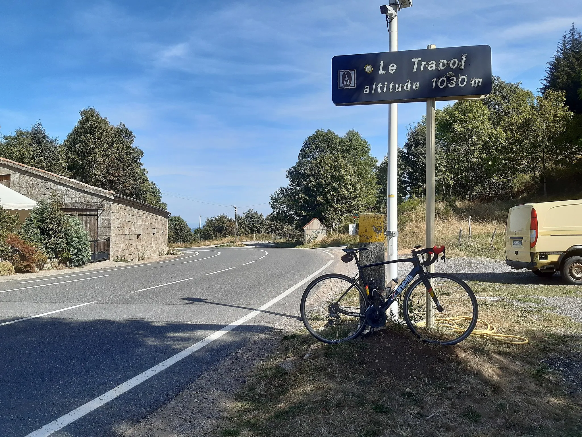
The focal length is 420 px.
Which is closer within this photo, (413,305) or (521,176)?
(413,305)

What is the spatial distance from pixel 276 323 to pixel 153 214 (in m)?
25.5

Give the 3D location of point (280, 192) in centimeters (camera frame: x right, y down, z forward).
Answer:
(-153, -390, 6353)

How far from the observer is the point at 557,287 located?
8750 mm

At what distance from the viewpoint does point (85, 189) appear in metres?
22.6

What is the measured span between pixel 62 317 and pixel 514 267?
9625 mm

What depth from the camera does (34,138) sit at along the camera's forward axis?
40344 millimetres

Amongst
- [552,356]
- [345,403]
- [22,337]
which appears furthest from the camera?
[22,337]

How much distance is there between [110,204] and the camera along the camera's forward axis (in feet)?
73.4

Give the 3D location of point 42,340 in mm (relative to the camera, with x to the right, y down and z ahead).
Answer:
(-3358, 1643, 5664)

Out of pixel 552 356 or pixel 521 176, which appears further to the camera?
pixel 521 176

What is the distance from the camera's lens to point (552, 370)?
3.73 metres

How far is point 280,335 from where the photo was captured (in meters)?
5.83

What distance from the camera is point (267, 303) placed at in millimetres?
8375

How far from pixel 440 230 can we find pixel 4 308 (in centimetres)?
2098

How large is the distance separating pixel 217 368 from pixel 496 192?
3573cm

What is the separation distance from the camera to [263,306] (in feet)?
26.5

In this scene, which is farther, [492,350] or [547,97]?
[547,97]

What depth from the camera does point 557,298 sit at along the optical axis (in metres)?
7.46

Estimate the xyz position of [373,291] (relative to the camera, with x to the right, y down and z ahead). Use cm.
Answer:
(91, 80, 460)

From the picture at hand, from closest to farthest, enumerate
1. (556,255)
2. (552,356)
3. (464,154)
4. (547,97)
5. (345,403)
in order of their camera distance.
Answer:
(345,403), (552,356), (556,255), (547,97), (464,154)

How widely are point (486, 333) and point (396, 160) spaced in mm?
2470

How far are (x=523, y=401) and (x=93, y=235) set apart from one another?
75.1 ft
